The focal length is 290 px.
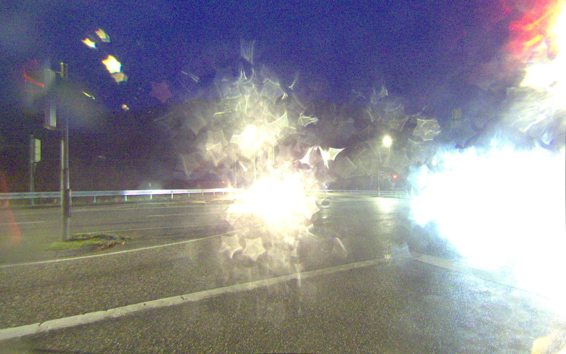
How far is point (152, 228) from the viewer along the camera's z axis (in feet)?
26.0

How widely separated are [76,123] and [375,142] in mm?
32473

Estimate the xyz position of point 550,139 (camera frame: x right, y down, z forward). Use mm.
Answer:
(14553, -2097, 15912)

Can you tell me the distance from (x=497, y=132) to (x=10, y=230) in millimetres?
22408

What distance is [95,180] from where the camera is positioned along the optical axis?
24121mm

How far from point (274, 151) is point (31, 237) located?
46.5 ft

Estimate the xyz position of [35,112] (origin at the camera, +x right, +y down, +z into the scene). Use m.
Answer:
(-4.92, -1.27, 5.72)

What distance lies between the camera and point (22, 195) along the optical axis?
14978 mm

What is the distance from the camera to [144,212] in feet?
37.4

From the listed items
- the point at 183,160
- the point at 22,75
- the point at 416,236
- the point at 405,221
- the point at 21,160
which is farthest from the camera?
the point at 183,160

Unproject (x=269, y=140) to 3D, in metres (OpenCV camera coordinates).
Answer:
(-1.04, -2.41, 18.94)

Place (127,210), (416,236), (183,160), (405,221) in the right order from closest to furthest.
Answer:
(416,236)
(405,221)
(127,210)
(183,160)

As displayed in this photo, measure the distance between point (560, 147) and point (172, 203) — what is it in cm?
2093

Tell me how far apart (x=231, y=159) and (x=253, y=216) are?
9570 millimetres

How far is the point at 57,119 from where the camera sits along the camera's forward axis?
6.02 metres

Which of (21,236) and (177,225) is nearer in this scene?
(21,236)

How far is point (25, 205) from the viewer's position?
14.9 meters

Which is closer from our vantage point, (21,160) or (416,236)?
(416,236)

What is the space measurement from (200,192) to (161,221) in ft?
59.9

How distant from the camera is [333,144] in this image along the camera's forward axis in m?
25.0

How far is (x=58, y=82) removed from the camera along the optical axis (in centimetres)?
589

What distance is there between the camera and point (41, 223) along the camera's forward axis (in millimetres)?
8546

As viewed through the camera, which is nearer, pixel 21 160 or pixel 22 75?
pixel 22 75
